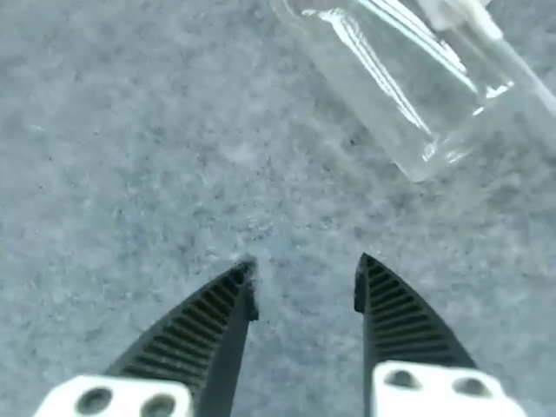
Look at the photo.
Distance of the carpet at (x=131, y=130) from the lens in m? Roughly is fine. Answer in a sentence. The carpet at (x=131, y=130) lies at roughly 0.19 m from the camera.
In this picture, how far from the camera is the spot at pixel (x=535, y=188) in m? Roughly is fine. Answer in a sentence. Along the camera's viewing axis, the spot at pixel (x=535, y=188) is 0.13 m out.
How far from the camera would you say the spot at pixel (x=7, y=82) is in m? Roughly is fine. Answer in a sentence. Relative to the camera, the spot at pixel (x=7, y=82) sits at a depth of 0.22 m.
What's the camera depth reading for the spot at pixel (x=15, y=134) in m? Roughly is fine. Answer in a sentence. Seen from the camera, the spot at pixel (x=15, y=134) lies at a depth of 0.22 m.
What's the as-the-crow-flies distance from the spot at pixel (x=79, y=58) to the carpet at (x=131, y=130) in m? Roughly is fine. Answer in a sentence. The actual distance between the spot at pixel (x=79, y=58) and the carpet at (x=131, y=130) is close to 0.05 m.
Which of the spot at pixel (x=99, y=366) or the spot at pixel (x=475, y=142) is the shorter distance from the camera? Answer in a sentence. The spot at pixel (x=99, y=366) and the spot at pixel (x=475, y=142) differ in depth, and the closer of them is the spot at pixel (x=475, y=142).
